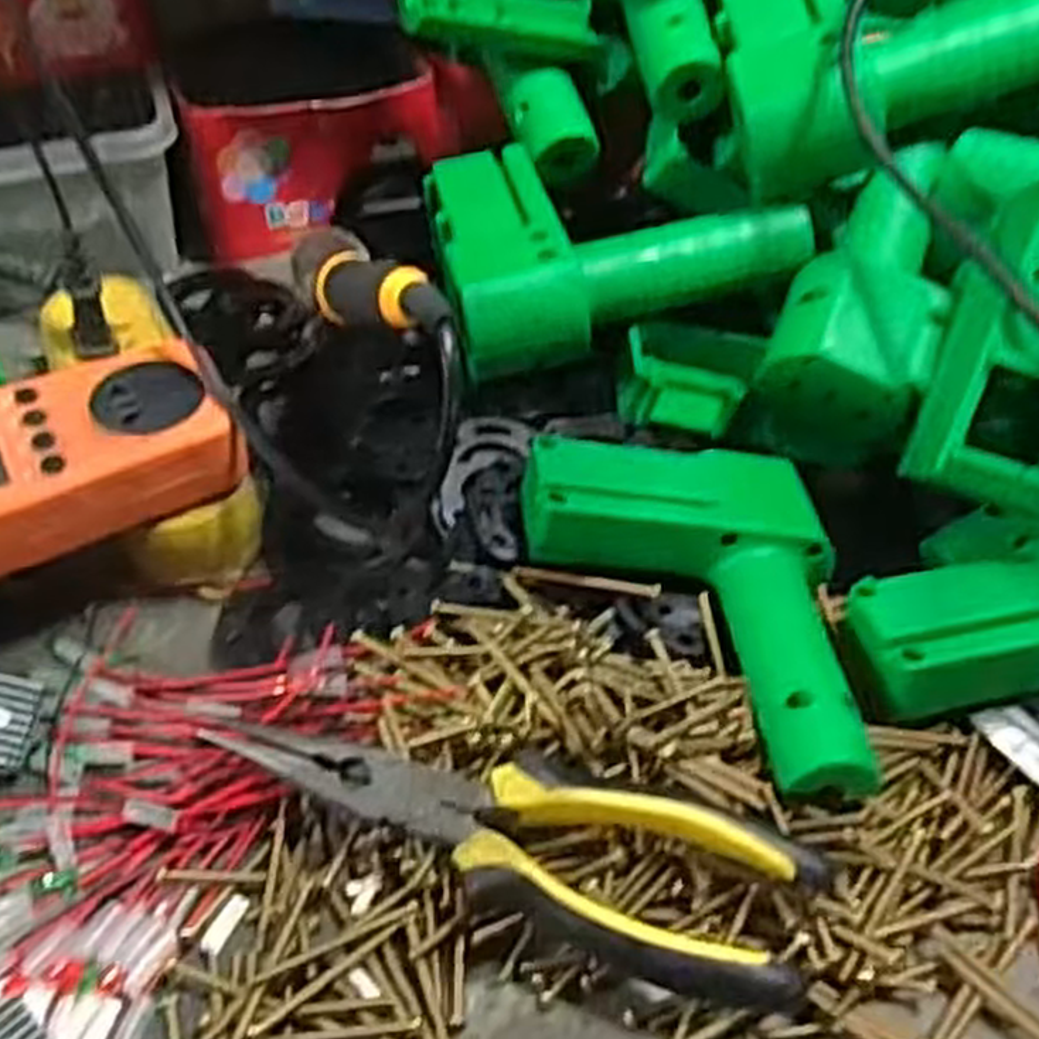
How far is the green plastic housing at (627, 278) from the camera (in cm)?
49.7
